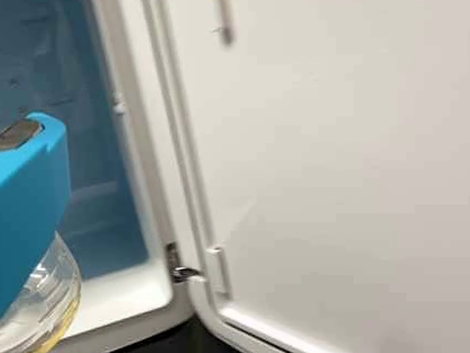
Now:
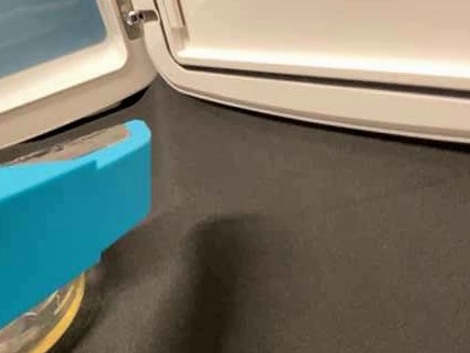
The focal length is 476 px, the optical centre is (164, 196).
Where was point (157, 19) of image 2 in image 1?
[203, 278]
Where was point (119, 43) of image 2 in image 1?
[163, 280]
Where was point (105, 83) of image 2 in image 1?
[149, 317]
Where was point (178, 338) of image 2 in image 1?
out of view
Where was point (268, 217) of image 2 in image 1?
out of view
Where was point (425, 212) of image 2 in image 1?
out of view
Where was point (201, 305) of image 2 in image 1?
out of view
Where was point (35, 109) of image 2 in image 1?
[83, 339]
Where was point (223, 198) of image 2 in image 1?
out of view
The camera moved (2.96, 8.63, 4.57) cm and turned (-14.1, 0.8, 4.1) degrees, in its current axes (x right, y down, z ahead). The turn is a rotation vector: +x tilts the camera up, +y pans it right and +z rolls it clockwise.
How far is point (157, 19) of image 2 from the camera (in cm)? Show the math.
Match in image 1: (203, 278)
Lens distortion: small
With the camera's turn undone = (203, 278) rotated by (14.1, -0.8, -4.1) degrees = (197, 157)
Disparity in y = 157 - 19 = 138 px
Pixels from centre = 157 - 196 = -39 px
Depth = (focal length · move down - pixels from centre · move ahead) / disparity = (476 · 8.63 - (-39) · 4.57) / 138 = (4107.88 - (-178.23)) / 138 = 4286.11 / 138 = 31.1 cm
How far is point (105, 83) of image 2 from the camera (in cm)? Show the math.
Match in image 1: (149, 317)
Lens distortion: small
With the camera's turn undone = (149, 317) rotated by (14.1, -0.8, -4.1) degrees = (147, 198)
Disparity in y = 198 - 83 = 115 px
Pixels from centre = 198 - 196 = 2 px
Depth = (focal length · move down - pixels from centre · move ahead) / disparity = (476 · 8.63 - 2 · 4.57) / 115 = (4107.88 - 9.14) / 115 = 4098.74 / 115 = 35.6 cm
